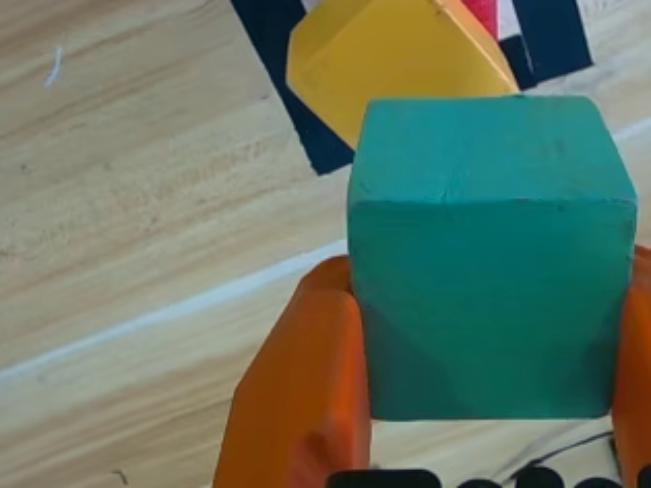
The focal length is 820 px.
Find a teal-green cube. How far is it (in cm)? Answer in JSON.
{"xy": [492, 207], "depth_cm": 11.3}
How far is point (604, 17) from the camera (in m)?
0.268
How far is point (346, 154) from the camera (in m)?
0.281
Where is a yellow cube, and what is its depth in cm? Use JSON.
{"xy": [391, 34], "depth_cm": 18.0}
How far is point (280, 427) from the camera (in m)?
0.098
